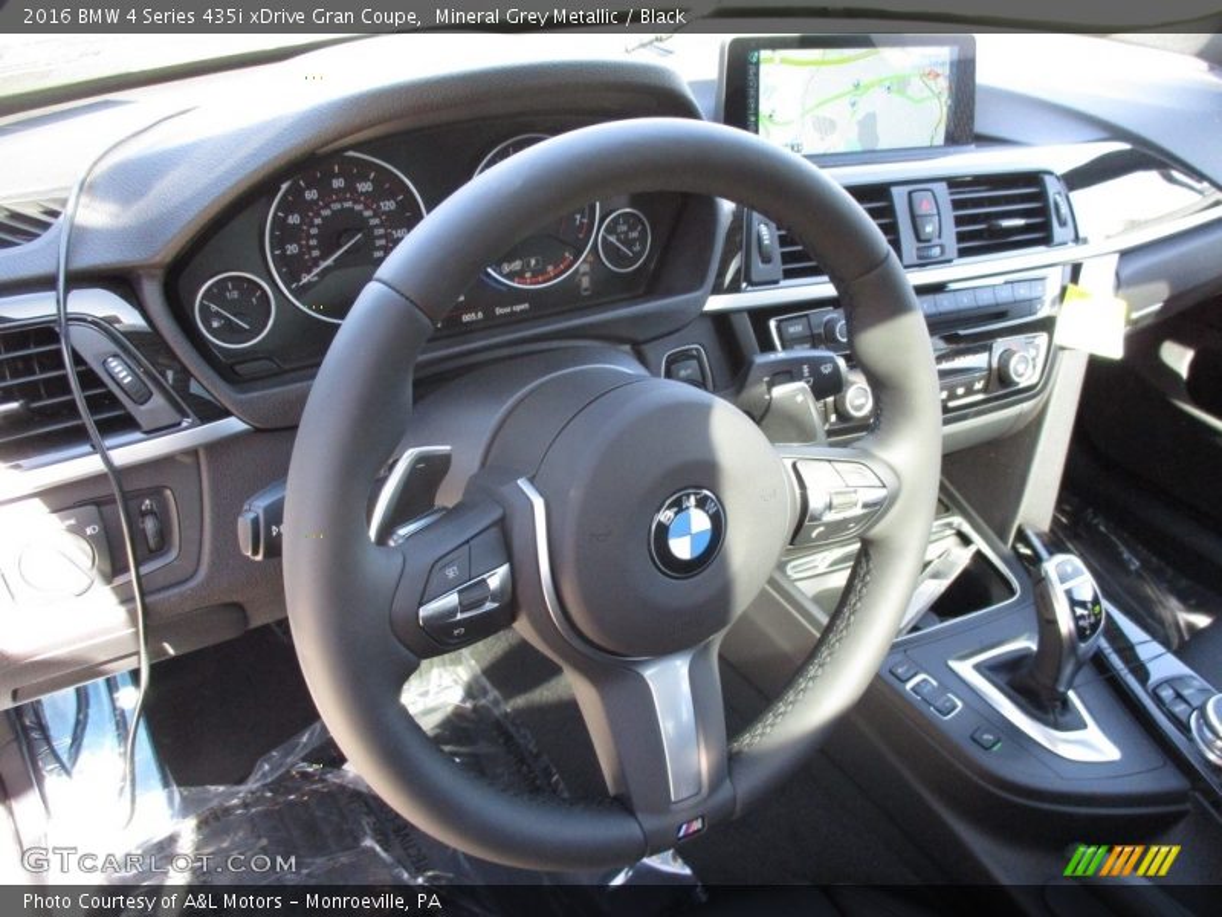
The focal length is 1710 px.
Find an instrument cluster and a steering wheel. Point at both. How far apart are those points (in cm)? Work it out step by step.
Instrument cluster: pixel (379, 205), depth ≈ 98.8 cm
Steering wheel: pixel (602, 517), depth ≈ 86.0 cm
Offset in the image plane ≈ 21.8 cm
Depth offset = 98.8 - 86.0 = 12.8 cm
Total distance = √(offset in the image plane² + depth offset²) = √(21.8² + 12.8²) = 25.3 cm
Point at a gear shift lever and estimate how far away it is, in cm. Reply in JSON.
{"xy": [1060, 631], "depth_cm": 114.3}
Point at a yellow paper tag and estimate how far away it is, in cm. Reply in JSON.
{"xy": [1092, 323], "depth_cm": 130.1}
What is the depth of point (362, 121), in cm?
92.5
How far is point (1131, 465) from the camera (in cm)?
160.3
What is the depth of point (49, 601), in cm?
95.6
